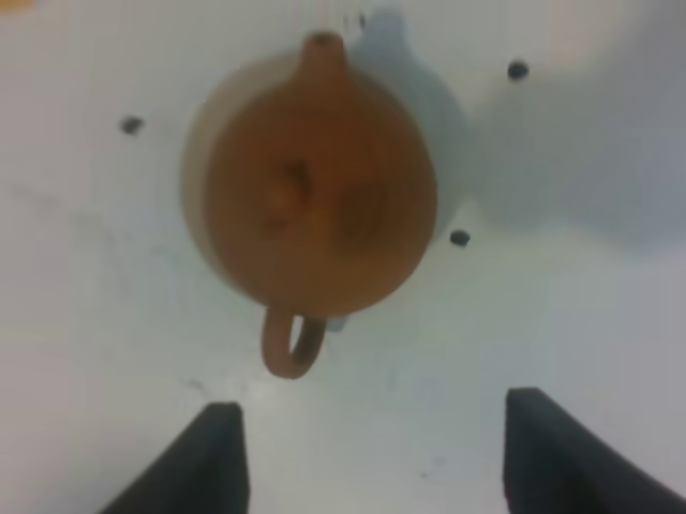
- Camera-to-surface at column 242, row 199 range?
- 22 centimetres.
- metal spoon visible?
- No.
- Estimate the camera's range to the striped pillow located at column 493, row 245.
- There isn't a striped pillow in this view.
